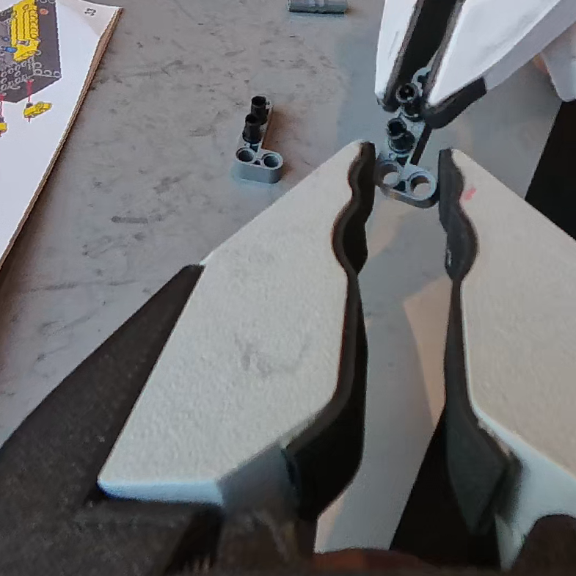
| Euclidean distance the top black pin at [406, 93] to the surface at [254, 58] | 106 mm |
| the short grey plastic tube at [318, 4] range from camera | 231 mm |
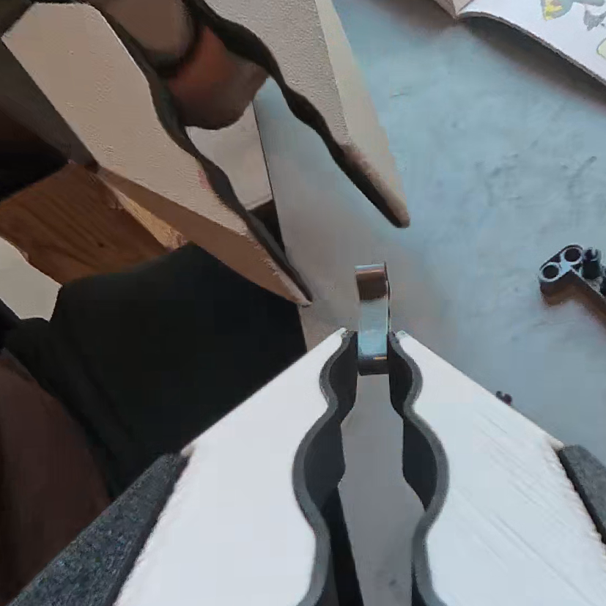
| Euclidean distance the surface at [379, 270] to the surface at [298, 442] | 71 mm |
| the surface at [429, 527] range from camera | 77 mm |
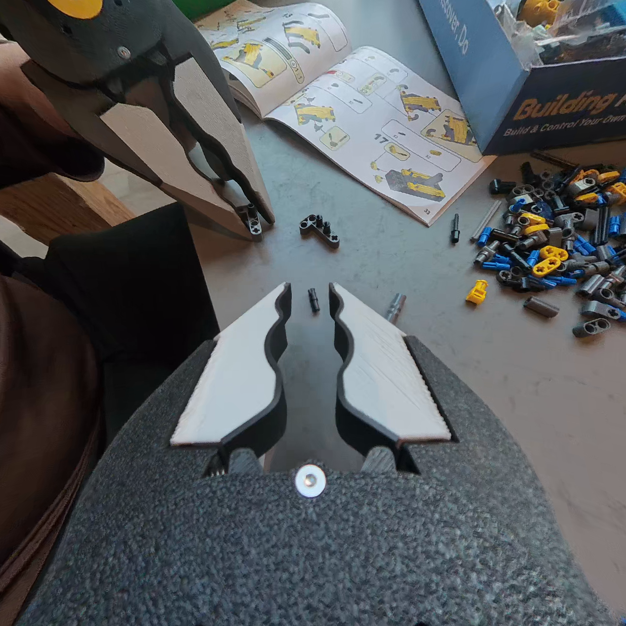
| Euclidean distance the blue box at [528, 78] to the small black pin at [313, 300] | 189 mm |
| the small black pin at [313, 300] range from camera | 174 mm |
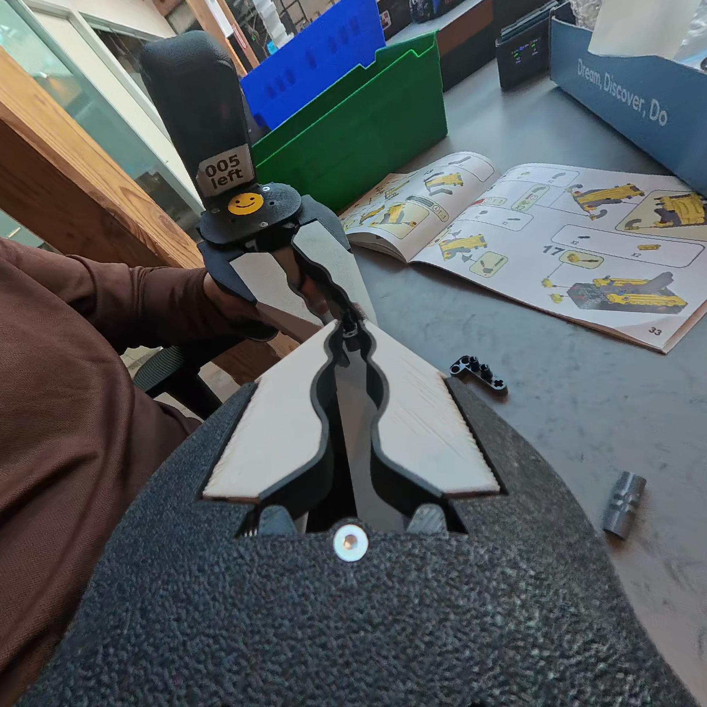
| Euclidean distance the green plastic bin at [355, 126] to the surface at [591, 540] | 436 mm |
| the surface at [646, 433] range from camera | 123 mm |
